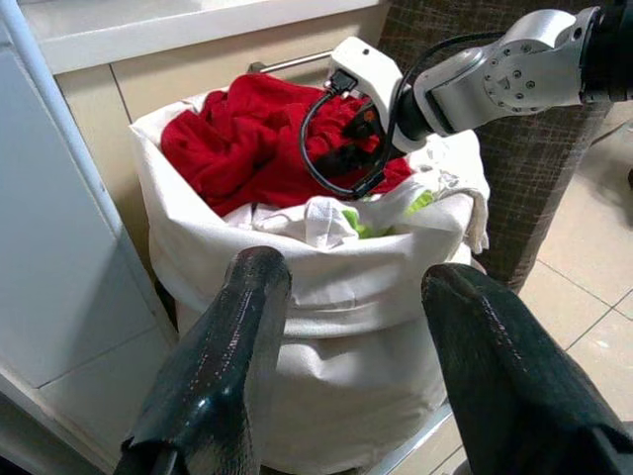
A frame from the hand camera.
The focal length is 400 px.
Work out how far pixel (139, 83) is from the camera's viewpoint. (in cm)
About 48.3 cm.
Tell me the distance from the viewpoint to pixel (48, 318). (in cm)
About 34.6 cm.
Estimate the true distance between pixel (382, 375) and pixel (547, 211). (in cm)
About 33.2 cm.
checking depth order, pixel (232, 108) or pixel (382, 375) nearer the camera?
Pixel (382, 375).
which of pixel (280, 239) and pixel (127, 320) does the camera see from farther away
Pixel (127, 320).
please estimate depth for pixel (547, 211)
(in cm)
About 52.3 cm.
